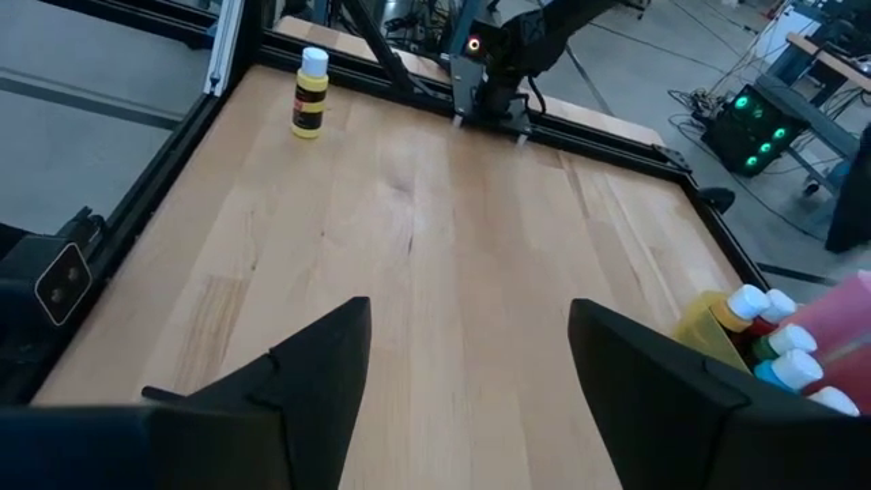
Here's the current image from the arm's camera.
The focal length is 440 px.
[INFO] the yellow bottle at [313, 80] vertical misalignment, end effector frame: up 51 millimetres
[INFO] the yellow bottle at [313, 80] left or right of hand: left
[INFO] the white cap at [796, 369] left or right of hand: right
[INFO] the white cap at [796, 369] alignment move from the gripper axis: right 289 millimetres / down 170 millimetres
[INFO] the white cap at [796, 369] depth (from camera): 362 millimetres
